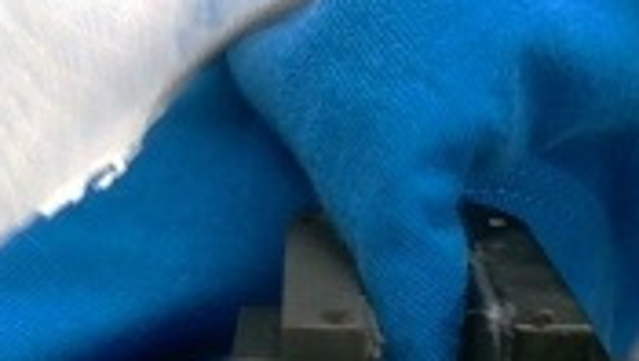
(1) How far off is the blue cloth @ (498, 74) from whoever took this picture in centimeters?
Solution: 8.8
